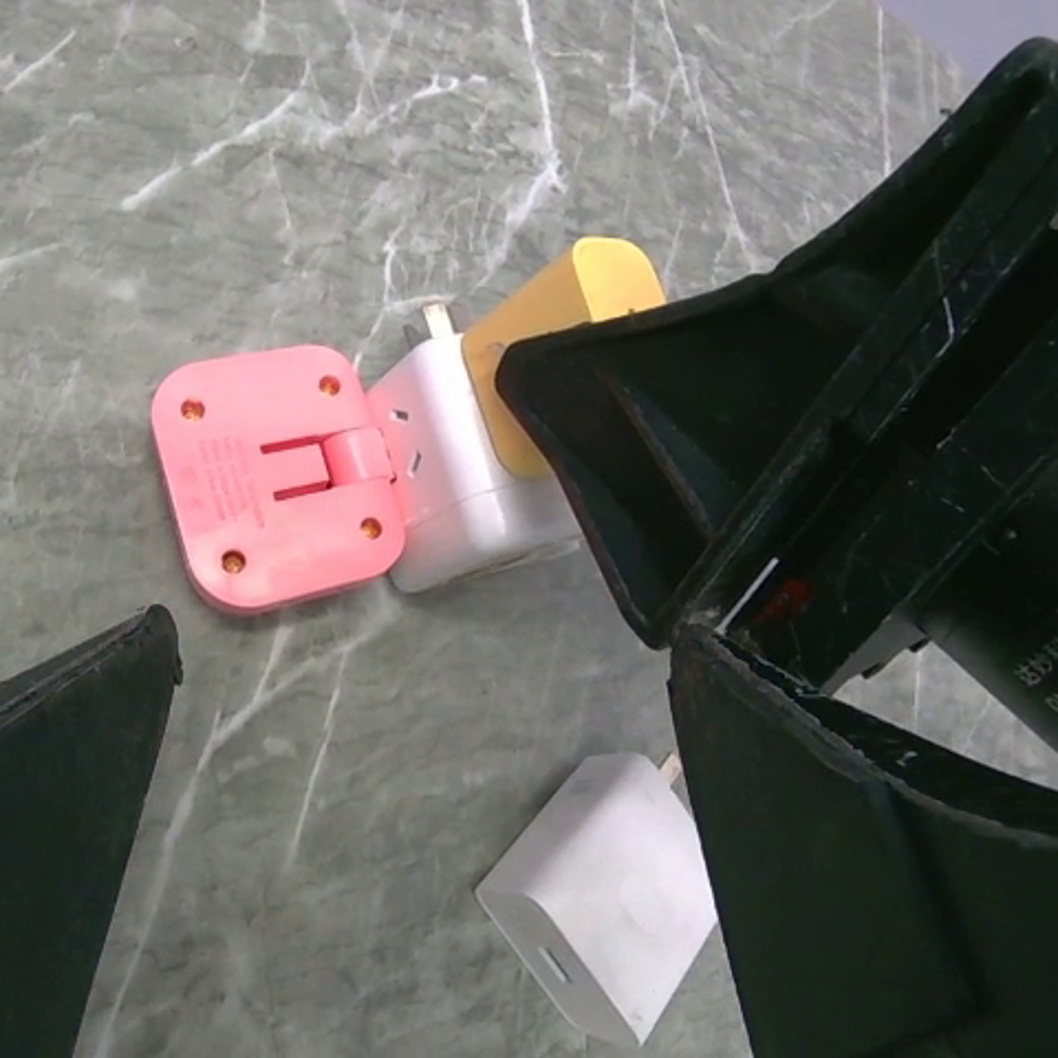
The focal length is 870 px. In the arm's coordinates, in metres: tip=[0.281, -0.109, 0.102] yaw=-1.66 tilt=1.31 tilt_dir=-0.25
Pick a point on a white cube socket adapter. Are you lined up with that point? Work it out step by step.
White cube socket adapter: pixel (602, 898)
Spot straight below the gripper: (242, 713)
Gap right in the picture ≈ 0.092 m
Gap up in the picture ≈ -0.043 m
Picture right, in the arm's axes = (cos(yaw), sin(yaw)) = (cos(-1.66), sin(-1.66)) = (-0.089, -0.996)
Picture up, in the arm's axes = (-sin(yaw), cos(yaw)) = (0.996, -0.089)
Move = gap right · picture right + gap up · picture up = 0.092 · (-0.089, -0.996) + (-0.043) · (0.996, -0.089) = (-0.051, -0.088) m
Goal = tip + move = (0.281, -0.109) + (-0.051, -0.088) = (0.230, -0.197) m
Distance to move = √((-0.051)² + (-0.088)²) = 0.102 m
Lined up (within 0.02 m)? 0.102 ≥ 0.02, so no
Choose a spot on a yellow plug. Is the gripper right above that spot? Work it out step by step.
Yellow plug: pixel (598, 281)
Spot straight below the gripper: (242, 713)
Gap right in the picture ≈ 0.036 m
Gap up in the picture ≈ 0.084 m
Picture right, in the arm's axes = (cos(yaw), sin(yaw)) = (cos(-1.66), sin(-1.66)) = (-0.089, -0.996)
Picture up, in the arm's axes = (-sin(yaw), cos(yaw)) = (0.996, -0.089)
Move = gap right · picture right + gap up · picture up = 0.036 · (-0.089, -0.996) + 0.084 · (0.996, -0.089) = (0.080, -0.043) m
Goal = tip + move = (0.281, -0.109) + (0.080, -0.043) = (0.361, -0.152) m
Distance to move = √(0.080² + (-0.043)²) = 0.091 m
Lined up (within 0.02 m)? 0.091 ≥ 0.02, so no
